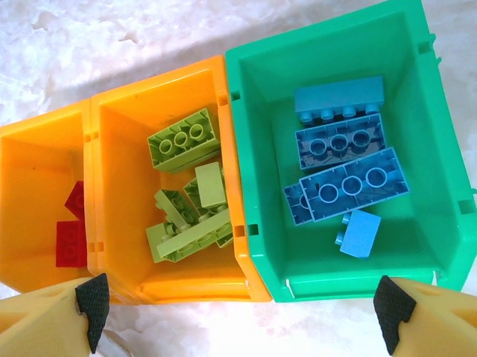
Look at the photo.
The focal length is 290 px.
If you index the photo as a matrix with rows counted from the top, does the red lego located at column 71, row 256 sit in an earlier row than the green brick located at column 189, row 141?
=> no
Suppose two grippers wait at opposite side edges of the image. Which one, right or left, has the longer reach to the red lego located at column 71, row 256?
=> right
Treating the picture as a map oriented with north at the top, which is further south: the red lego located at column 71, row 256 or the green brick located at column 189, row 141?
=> the red lego
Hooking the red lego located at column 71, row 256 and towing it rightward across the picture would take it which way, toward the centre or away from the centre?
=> toward the centre
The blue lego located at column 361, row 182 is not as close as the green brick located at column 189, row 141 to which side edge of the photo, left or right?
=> left
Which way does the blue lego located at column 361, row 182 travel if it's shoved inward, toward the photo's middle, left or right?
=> left
